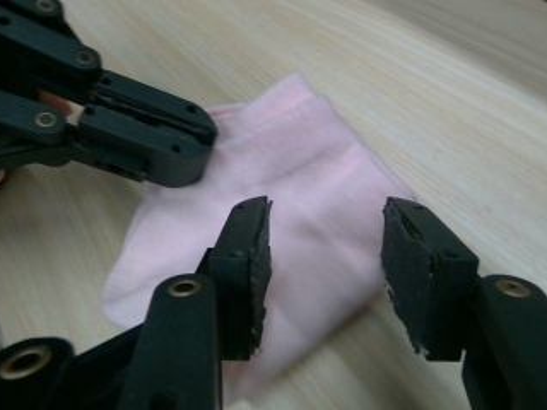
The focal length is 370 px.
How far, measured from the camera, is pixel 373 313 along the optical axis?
117 millimetres

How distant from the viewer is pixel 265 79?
0.175 m

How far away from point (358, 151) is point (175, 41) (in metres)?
0.130

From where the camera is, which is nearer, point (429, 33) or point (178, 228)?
point (178, 228)

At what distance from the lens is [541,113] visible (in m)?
0.129

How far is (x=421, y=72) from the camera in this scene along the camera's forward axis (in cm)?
15.1

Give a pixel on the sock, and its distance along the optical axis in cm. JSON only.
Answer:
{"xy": [310, 171], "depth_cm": 13.1}

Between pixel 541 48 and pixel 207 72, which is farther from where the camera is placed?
pixel 207 72

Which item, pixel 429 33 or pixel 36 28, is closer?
pixel 36 28

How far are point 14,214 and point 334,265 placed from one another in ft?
0.513

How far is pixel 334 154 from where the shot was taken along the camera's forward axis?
0.436ft

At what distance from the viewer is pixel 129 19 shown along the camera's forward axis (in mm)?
228

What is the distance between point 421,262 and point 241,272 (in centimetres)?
3.4

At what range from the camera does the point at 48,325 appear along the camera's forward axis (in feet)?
0.488

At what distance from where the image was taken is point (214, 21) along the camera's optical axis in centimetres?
20.4

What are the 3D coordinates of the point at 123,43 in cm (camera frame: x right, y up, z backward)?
(-8.6, 9.3, -21.8)

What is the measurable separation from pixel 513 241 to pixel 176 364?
0.110m

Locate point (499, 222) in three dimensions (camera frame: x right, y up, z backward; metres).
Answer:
(0.074, -0.006, -0.117)
